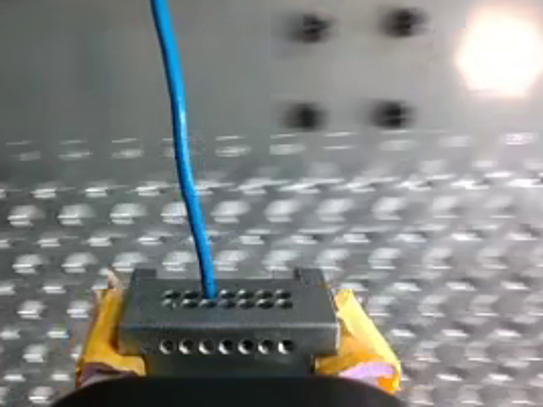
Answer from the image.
Estimate the distance between the camera and the surface at x=263, y=25. I need it in centimetres. Use a full sentence.
Seen from the camera, the surface at x=263, y=25 lies at a depth of 21.3 centimetres.

What distance is the surface at x=43, y=19 from the camera at (centimetres)? Tell me briefly.
The depth of the surface at x=43, y=19 is 21.1 centimetres.

Between the surface at x=43, y=19 and the surface at x=444, y=233, what's the distance (centimetres)? Use a full sentence.
The distance of the surface at x=43, y=19 from the surface at x=444, y=233 is about 16.4 centimetres.

